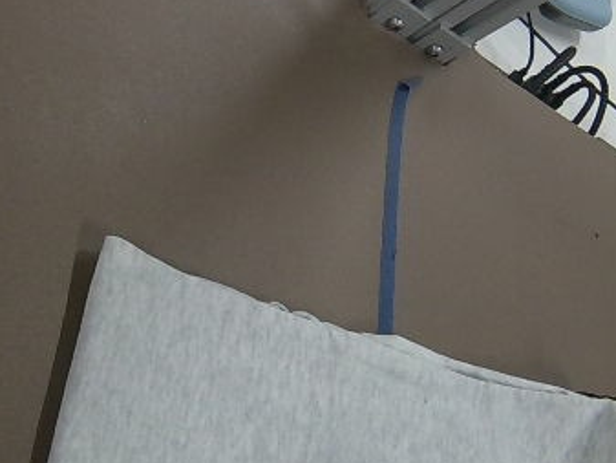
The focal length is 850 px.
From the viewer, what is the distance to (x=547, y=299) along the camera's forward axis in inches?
20.29

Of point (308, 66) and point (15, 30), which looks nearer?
point (15, 30)

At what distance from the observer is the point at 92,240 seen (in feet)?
1.070

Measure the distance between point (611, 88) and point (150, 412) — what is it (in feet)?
2.299

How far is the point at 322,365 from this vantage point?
1.244ft

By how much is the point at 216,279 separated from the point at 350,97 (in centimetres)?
14.1

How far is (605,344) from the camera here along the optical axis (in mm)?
542

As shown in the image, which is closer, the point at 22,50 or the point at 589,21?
the point at 22,50

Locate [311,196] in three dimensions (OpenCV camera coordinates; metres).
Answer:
(0.002, -0.017, 0.411)

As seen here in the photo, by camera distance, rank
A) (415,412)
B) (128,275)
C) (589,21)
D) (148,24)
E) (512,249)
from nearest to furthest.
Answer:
(128,275) → (148,24) → (415,412) → (512,249) → (589,21)

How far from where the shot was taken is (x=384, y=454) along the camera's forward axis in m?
0.390

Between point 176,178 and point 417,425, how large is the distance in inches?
6.51

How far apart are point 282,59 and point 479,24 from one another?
123 millimetres

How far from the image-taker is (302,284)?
1.286 feet

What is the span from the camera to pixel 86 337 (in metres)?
0.307

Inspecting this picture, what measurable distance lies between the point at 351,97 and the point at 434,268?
0.327 feet

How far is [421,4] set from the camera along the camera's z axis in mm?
468

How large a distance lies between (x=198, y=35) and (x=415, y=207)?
0.149 meters

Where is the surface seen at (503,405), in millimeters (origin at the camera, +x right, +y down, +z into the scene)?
(103, 92, 456)

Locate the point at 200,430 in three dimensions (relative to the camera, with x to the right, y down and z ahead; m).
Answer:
(-0.042, 0.078, 0.330)

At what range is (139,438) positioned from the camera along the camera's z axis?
31.1cm

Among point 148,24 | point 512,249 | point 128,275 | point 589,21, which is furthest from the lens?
point 589,21

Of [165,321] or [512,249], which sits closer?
[165,321]
